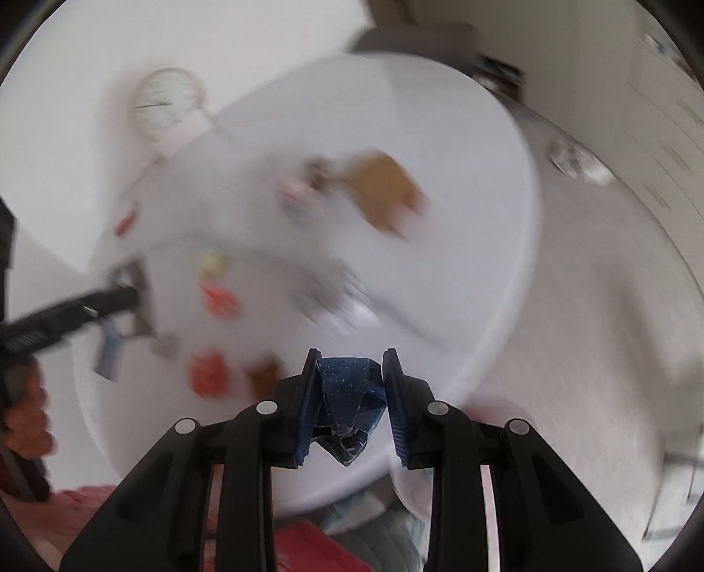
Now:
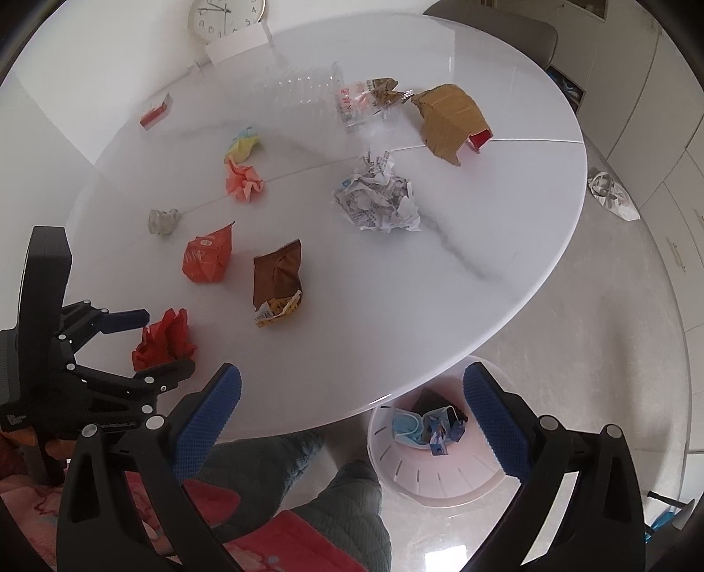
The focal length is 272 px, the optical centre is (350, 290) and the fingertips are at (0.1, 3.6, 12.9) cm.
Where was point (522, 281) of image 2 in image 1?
[472, 335]
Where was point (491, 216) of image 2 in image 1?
[437, 277]
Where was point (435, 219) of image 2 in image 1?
[385, 299]
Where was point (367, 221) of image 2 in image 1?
[326, 322]
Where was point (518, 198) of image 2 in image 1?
[462, 247]
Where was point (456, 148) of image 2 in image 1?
[390, 220]
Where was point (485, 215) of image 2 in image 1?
[431, 278]
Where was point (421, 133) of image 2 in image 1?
[361, 208]
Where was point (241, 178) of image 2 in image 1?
[218, 300]
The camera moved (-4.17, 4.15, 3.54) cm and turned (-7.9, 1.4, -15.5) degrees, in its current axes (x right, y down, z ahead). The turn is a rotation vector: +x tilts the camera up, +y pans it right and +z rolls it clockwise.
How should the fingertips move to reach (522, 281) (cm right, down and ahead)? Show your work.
Match in image 1: (472, 335)
Lens distortion: too large to triangulate
Estimated depth ≈ 18.2 cm
Right of the camera ≈ 13.4 cm
Down from the camera ≈ -0.7 cm
From the fingertips = (right, down, depth) - fingertips = (13.4, -0.7, 18.2) - (0.1, 3.6, 12.9) = (13.3, -4.3, 5.3) cm
Between the fingers? no
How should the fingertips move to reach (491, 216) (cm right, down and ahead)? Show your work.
Match in image 1: (437, 277)
Lens distortion: too large to triangulate
Estimated depth ≈ 20.5 cm
Right of the camera ≈ 12.1 cm
Down from the camera ≈ -6.4 cm
From the fingertips = (right, down, depth) - fingertips = (12.1, -6.4, 20.5) - (0.1, 3.6, 12.9) = (12.0, -10.0, 7.6) cm
Between the fingers? no
